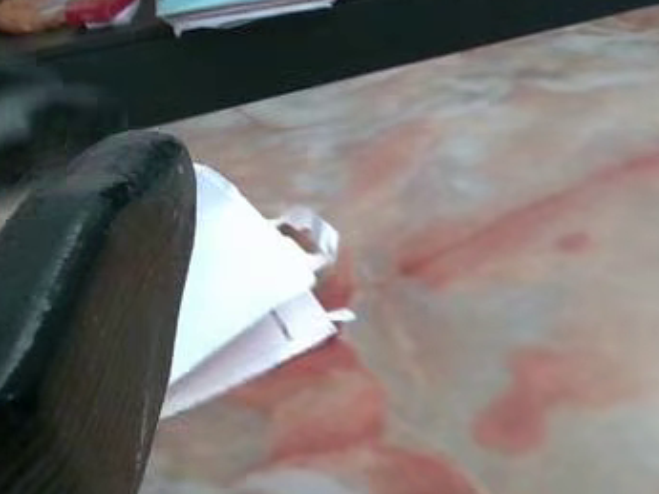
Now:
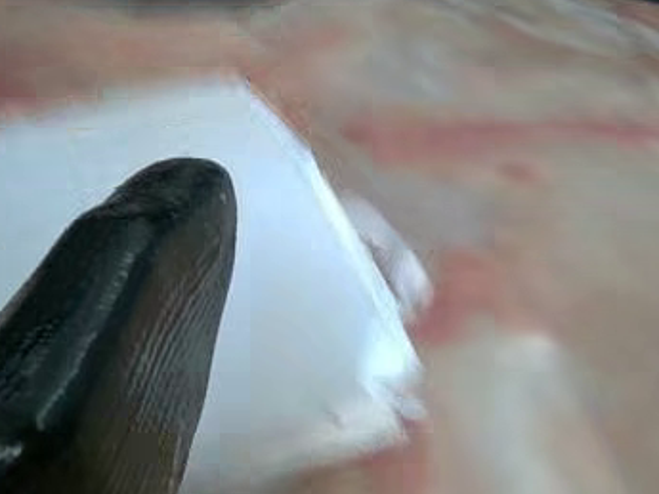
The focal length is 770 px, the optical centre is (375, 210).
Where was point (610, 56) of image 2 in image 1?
[645, 78]
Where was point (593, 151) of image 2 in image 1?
[642, 190]
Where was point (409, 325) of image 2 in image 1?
[488, 441]
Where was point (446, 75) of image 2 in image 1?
[484, 170]
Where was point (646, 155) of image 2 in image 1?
out of view
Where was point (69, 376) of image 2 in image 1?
on the gripper
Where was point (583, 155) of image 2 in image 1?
[633, 199]
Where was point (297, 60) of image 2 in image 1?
[345, 213]
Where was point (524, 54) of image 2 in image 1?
[557, 114]
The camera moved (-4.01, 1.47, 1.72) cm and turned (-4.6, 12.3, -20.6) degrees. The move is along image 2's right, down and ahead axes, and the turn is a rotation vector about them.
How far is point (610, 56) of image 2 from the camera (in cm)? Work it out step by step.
In image 1: (645, 78)
Lens distortion: small
Without the rotation = (645, 78) rotated by (4.6, -12.3, 20.6) degrees = (513, 95)
Disparity in x = 513 - 610 = -97 px
Pixels from centre = 513 - 375 = 138 px
Depth = (focal length * move right - pixels from centre * move ahead) / disparity = (770 * (-4.01) - 138 * 1.72) / (-97) = (-3087.7 - 237.36) / (-97) = -3325.06 / (-97) = 34.3 cm
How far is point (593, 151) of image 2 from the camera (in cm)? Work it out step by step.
In image 1: (642, 190)
Lens distortion: small
Without the rotation = (642, 190) rotated by (4.6, -12.3, 20.6) degrees = (472, 194)
Disparity in x = 472 - 593 = -121 px
Pixels from centre = 472 - 375 = 97 px
Depth = (focal length * move right - pixels from centre * move ahead) / disparity = (770 * (-4.01) - 97 * 1.72) / (-121) = (-3087.7 - 166.84) / (-121) = -3254.54 / (-121) = 26.9 cm
